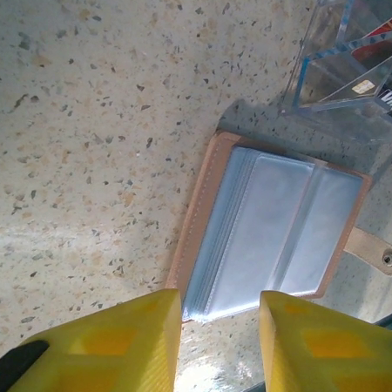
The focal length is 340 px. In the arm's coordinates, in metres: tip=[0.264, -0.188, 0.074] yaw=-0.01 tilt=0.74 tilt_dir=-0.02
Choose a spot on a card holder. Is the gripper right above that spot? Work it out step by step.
Card holder: pixel (271, 232)
Where the gripper would land: (111, 214)
Error right in the picture ≈ 0.082 m
Error up in the picture ≈ -0.039 m
Picture right, in the arm's axes = (cos(yaw), sin(yaw)) = (cos(-0.01), sin(-0.01)) = (1.000, -0.010)
Picture up, in the arm's axes = (-sin(yaw), cos(yaw)) = (0.010, 1.000)
Move = error right × picture right + error up × picture up = 0.082 × (1.000, -0.010) + (-0.039) × (0.010, 1.000) = (0.082, -0.040) m
New position = tip + move = (0.264, -0.188) + (0.082, -0.040) = (0.346, -0.228) m
Distance to move = √(0.082² + (-0.040)²) = 0.091 m
Lined up (within 0.02 m)? 0.091 ≥ 0.02, so no
